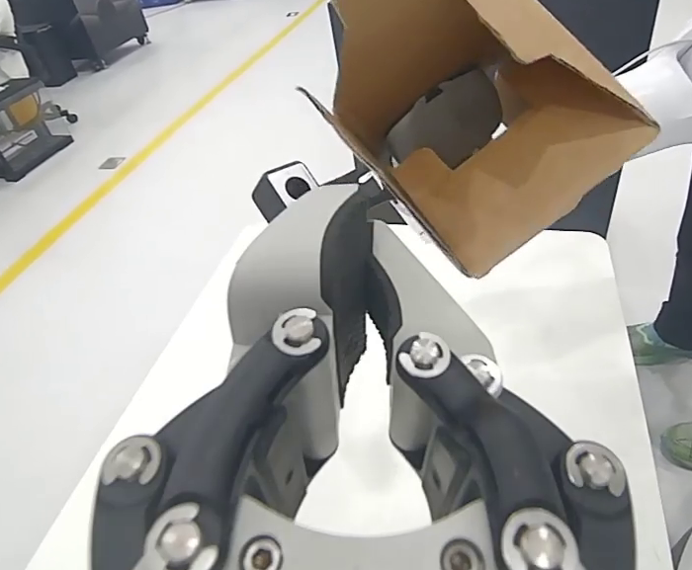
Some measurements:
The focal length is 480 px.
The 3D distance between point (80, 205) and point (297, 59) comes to 1954 mm.
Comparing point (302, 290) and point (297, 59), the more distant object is point (297, 59).
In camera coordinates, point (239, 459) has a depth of 74 mm.
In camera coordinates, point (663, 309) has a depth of 1203 mm.
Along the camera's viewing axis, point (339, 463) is 521 mm out.
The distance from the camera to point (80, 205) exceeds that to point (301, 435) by 2203 mm.
